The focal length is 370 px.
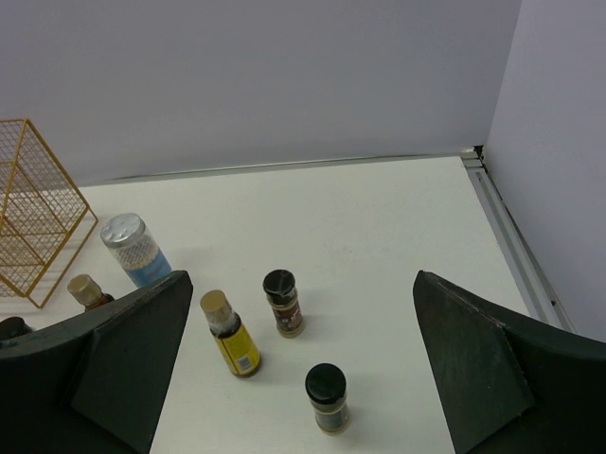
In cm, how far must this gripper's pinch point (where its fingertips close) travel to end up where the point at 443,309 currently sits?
5.6

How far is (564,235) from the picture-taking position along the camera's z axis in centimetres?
52.5

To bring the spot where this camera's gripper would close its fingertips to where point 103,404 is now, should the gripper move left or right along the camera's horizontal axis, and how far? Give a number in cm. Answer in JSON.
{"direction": "left", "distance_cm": 4.5}

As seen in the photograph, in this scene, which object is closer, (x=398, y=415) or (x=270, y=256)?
(x=398, y=415)

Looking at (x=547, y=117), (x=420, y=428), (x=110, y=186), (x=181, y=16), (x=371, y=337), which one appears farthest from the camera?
(x=110, y=186)

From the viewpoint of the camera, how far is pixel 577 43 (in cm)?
47.0

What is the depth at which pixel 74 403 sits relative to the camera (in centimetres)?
7.4

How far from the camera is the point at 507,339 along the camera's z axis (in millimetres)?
80

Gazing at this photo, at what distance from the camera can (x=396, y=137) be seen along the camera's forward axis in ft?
2.566

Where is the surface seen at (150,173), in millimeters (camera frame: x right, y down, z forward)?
(-354, -123, 880)

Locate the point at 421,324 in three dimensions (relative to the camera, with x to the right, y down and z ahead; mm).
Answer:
(45, 37, 138)

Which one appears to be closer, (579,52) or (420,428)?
(420,428)

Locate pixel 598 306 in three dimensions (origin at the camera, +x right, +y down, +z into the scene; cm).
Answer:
(37.8, 10.3, 46.5)

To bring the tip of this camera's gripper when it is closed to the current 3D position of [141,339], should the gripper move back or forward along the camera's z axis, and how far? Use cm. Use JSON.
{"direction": "back", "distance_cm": 4.4}

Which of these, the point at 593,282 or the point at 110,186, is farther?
the point at 110,186

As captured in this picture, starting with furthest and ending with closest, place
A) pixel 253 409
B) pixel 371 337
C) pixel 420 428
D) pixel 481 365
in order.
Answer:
pixel 371 337, pixel 253 409, pixel 420 428, pixel 481 365

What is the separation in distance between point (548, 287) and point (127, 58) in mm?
812

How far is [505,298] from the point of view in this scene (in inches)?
20.24

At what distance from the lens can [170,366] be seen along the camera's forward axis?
0.416 feet

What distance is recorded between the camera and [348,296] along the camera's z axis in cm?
55.1

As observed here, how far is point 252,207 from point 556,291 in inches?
20.61

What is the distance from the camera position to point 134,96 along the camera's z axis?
736 millimetres

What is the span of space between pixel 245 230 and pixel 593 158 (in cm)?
52.2

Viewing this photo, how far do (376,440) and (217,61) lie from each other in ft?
2.130

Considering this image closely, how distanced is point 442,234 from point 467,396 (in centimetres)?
54.8

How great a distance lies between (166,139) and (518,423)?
83.8 centimetres

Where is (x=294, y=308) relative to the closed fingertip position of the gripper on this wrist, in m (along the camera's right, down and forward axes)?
(-0.006, 0.087, 0.333)
